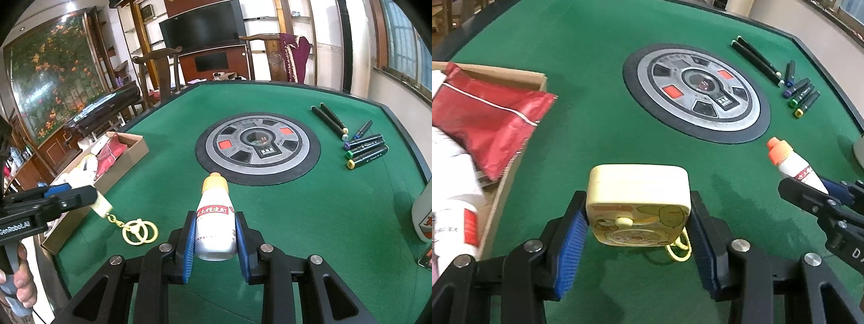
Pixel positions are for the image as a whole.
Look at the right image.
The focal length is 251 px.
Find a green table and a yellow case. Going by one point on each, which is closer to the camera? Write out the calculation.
Green table: pixel (565, 69), depth ≈ 32.4 cm
Yellow case: pixel (638, 204), depth ≈ 9.7 cm
Comparison: 9.7 < 32.4
Closer: yellow case
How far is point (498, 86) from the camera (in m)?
0.200
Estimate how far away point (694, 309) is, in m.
0.153
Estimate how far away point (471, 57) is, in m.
0.314
